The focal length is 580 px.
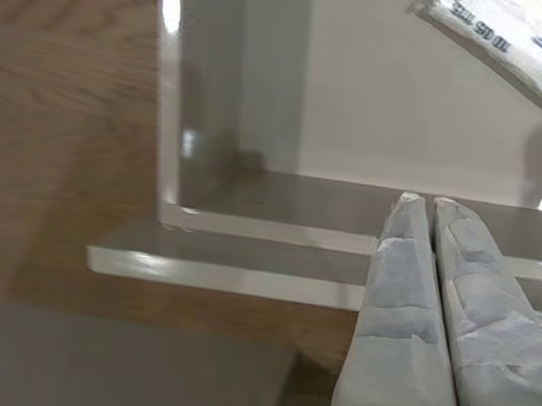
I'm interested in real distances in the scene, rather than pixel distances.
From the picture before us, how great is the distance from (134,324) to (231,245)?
2.559ft

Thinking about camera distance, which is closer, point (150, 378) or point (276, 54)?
point (276, 54)

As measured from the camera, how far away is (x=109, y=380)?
0.968m

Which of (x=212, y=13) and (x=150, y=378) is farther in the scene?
(x=150, y=378)

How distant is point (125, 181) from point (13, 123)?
0.220m

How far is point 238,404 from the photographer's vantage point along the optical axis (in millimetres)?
917

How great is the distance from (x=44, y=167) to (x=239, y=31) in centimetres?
70.5

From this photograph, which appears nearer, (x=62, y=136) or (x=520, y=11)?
(x=520, y=11)

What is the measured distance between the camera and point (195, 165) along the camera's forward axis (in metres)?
0.484

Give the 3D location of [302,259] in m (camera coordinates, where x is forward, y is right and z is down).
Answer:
(0.409, 0.022, 0.040)

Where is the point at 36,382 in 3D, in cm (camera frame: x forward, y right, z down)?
(96.5, -36.2, 28.5)

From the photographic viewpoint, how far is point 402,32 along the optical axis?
52.4 cm

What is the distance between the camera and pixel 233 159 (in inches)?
22.67

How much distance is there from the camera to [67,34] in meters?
1.062

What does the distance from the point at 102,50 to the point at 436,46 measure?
690 mm

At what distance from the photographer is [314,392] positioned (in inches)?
42.25

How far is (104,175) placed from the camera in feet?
3.628

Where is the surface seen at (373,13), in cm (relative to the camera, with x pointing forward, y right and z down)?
(52.6, 9.3, -17.0)

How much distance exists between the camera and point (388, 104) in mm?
542

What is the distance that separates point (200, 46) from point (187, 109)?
4.7cm

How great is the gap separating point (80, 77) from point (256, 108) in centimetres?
59.8
